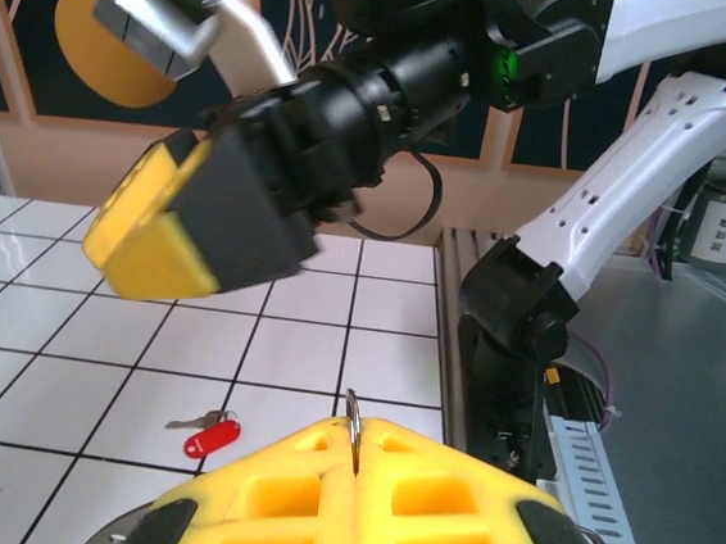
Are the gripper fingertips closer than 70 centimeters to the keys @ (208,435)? yes
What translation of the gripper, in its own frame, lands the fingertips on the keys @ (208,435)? left 11.7 centimeters, down 25.0 centimeters, forward 24.8 centimeters
